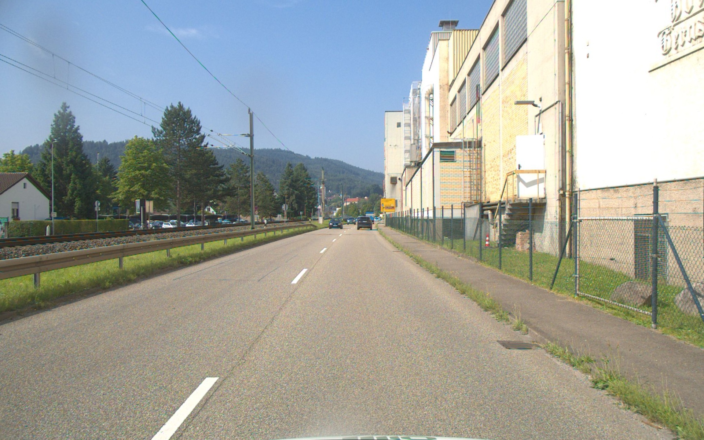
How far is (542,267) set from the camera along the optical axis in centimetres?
1574

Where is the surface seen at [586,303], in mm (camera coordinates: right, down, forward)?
(3971, 1439, 10288)

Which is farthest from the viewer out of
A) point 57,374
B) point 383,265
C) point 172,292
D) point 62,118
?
point 62,118

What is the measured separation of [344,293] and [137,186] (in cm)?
6972

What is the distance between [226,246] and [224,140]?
2506cm

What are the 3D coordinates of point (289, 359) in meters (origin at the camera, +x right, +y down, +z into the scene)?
(-0.75, 1.50, 6.54)

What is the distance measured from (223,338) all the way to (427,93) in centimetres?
4819

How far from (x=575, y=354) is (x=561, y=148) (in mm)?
12772

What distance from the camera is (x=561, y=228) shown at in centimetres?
1818

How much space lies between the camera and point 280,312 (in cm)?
975

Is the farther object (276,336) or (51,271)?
(51,271)

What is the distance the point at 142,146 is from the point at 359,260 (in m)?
62.3

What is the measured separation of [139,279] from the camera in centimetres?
1409

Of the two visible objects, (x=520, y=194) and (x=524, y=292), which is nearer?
(x=524, y=292)

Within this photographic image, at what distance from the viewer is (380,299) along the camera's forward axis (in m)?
11.4

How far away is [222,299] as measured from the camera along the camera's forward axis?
447 inches

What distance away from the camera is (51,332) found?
806 cm

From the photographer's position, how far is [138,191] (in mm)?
74513

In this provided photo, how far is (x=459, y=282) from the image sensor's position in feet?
44.0

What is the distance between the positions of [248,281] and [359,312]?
525cm

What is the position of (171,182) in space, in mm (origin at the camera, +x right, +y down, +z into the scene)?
(-24520, -4213, 77891)

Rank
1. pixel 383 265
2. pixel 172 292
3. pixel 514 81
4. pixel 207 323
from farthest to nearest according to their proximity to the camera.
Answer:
pixel 514 81 → pixel 383 265 → pixel 172 292 → pixel 207 323

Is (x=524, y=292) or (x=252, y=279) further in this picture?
(x=252, y=279)
